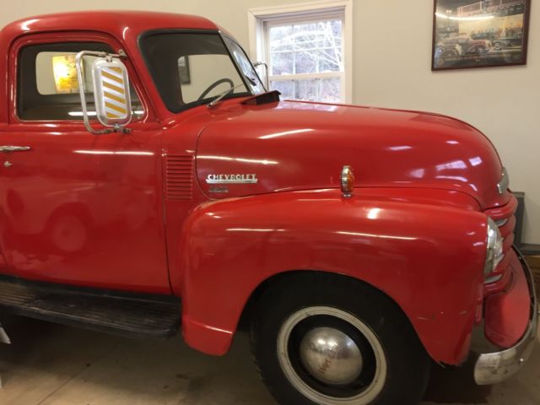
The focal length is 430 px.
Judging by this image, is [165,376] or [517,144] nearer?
[165,376]

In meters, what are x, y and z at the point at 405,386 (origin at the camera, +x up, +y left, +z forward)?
(-0.72, -0.53, 1.66)

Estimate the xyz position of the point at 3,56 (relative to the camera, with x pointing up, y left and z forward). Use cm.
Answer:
(75, 136, 218)

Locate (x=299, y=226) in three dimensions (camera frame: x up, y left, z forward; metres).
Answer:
(-0.09, -0.11, 1.57)

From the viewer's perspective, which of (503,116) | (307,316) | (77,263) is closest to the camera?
(307,316)

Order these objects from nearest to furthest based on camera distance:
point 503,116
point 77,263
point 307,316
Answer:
point 307,316
point 77,263
point 503,116

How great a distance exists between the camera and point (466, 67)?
358 centimetres

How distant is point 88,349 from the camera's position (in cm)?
258

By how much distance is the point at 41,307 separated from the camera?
7.09 ft

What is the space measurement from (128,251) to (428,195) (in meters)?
1.38

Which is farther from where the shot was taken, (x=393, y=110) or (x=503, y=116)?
(x=503, y=116)

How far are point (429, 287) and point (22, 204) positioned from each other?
197 cm

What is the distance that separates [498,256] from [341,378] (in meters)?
0.79

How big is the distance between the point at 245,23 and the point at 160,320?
10.4 ft

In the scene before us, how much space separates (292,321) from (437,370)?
39.3 inches

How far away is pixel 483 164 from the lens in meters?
1.80

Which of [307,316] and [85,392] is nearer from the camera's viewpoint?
[307,316]

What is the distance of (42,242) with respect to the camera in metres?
2.20

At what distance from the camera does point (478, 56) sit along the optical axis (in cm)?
353

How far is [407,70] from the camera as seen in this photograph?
3764mm

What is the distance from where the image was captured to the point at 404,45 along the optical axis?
12.2 feet

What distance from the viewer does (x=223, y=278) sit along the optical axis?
5.63ft

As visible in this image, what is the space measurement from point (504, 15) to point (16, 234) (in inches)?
148
